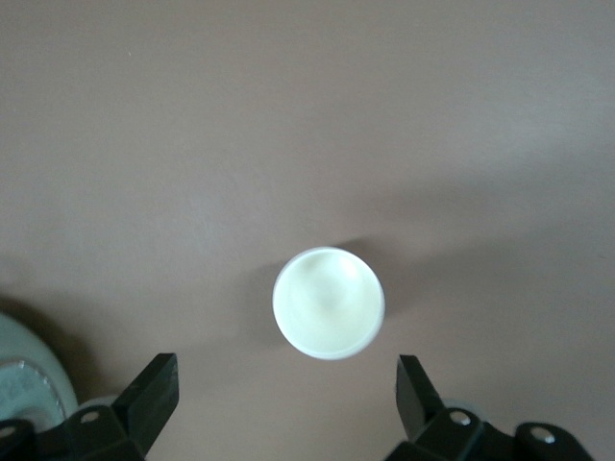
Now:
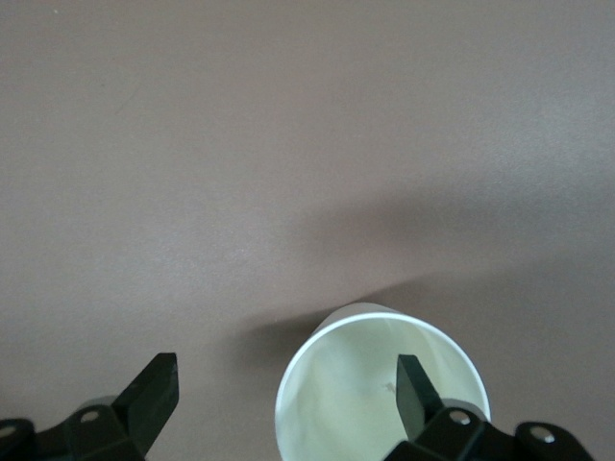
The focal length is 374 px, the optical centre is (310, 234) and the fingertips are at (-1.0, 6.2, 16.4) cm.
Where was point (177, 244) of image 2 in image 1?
[212, 212]
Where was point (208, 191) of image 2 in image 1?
[231, 177]
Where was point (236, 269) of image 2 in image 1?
[249, 228]
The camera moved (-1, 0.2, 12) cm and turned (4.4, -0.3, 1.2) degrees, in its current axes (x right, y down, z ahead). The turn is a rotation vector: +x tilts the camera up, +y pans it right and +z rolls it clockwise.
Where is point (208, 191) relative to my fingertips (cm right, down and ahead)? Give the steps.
In image 1: (231, 177)
Lens distortion: small
Without the rotation = (231, 177) rotated by (-4.4, 0.3, -1.2) degrees = (233, 208)
Disparity in x = 233 - 208 = 25 px
Pixels from centre = 233 - 310 = -77 px
Depth = (focal length * move right - pixels from centre * move ahead) / disparity = (374 * (-1) - (-77) * 12) / 25 = (-374 - (-924)) / 25 = 550 / 25 = 22.0 cm
Right of the camera = (x - centre x) * depth / focal length = (208 - 310) * 22.0 / 374 = -6.0 cm
Down from the camera = (y - centre y) * depth / focal length = (191 - 234) * 22.0 / 374 = -2.5 cm
From the fingertips = (right, down, depth) - fingertips = (-6.0, -2.5, 22.0) - (-1.0, 6.2, 16.4) = (-5.0, -8.7, 5.6) cm
Between the fingers? no
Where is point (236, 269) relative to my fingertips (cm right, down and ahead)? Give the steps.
In image 1: (249, 228)
Lens distortion: small, but the shift is too small to rely on once the turn is undone
Depth by eye ~ 22.1 cm
Right of the camera = (x - centre x) * depth / focal length = (236 - 310) * 22.1 / 374 = -4.4 cm
Down from the camera = (y - centre y) * depth / focal length = (269 - 234) * 22.1 / 374 = 2.1 cm
From the fingertips = (right, down, depth) - fingertips = (-4.4, 2.1, 22.1) - (-1.0, 6.2, 16.4) = (-3.4, -4.1, 5.7) cm
Between the fingers? no
